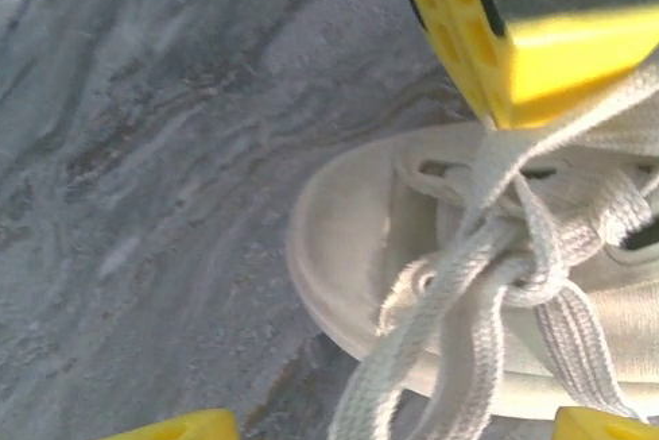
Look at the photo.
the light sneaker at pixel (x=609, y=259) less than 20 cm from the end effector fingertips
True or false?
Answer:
True
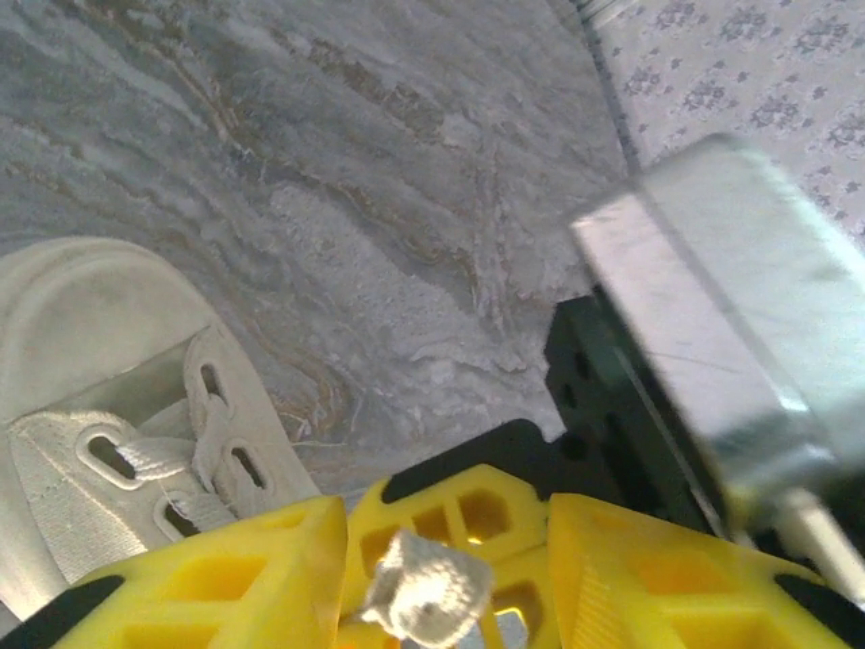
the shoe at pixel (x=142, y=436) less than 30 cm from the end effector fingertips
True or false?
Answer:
True
